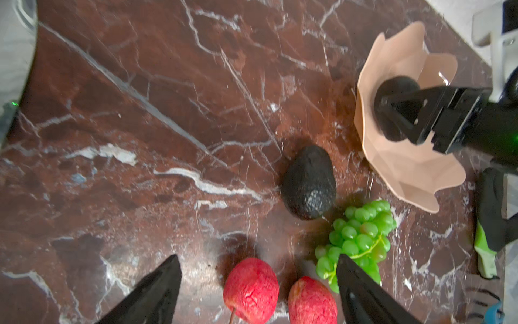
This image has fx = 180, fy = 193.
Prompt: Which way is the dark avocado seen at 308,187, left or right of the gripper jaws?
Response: Right

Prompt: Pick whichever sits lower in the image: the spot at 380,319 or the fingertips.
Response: The spot at 380,319

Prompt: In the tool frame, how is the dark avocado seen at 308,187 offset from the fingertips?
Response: 57 millimetres right / 24 millimetres down / 102 millimetres forward

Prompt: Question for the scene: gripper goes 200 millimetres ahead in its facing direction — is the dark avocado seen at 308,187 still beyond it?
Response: No

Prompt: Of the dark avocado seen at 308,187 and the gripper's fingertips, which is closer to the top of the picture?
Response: The dark avocado seen at 308,187

